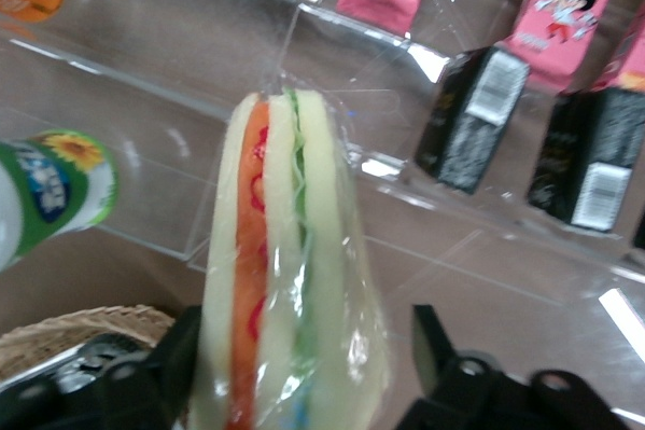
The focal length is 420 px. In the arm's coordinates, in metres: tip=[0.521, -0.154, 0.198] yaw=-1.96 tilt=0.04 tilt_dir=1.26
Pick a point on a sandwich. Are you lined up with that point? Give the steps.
Sandwich: pixel (293, 346)
Where the gripper would land: (313, 314)
Offset right in the picture: about -0.003 m
Offset up in the picture: about 0.004 m
Picture right, in the arm's axes = (cos(yaw), sin(yaw)) = (cos(-1.96), sin(-1.96)) = (-0.379, -0.925)
Picture up, in the arm's axes = (-sin(yaw), cos(yaw)) = (0.925, -0.379)
Move = offset right * picture right + offset up * picture up = -0.003 * (-0.379, -0.925) + 0.004 * (0.925, -0.379) = (0.005, 0.001) m
Goal = tip + move = (0.521, -0.154) + (0.005, 0.001) = (0.526, -0.153) m
Distance to move = sqrt(0.005^2 + 0.001^2) = 0.005 m
Lined up (within 0.02 m)? 0.005 < 0.02, so yes
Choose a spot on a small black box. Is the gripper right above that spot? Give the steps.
Small black box: pixel (484, 82)
Where the gripper would land: (313, 314)
Offset right in the picture: about 0.080 m
Offset up in the picture: about 0.088 m
Picture right, in the arm's axes = (cos(yaw), sin(yaw)) = (cos(-1.96), sin(-1.96)) = (-0.379, -0.925)
Picture up, in the arm's axes = (-sin(yaw), cos(yaw)) = (0.925, -0.379)
Move = offset right * picture right + offset up * picture up = 0.080 * (-0.379, -0.925) + 0.088 * (0.925, -0.379) = (0.051, -0.107) m
Goal = tip + move = (0.521, -0.154) + (0.051, -0.107) = (0.572, -0.261) m
Distance to move = sqrt(0.051^2 + (-0.107)^2) = 0.119 m
Lined up (within 0.02 m)? 0.119 >= 0.02, so no
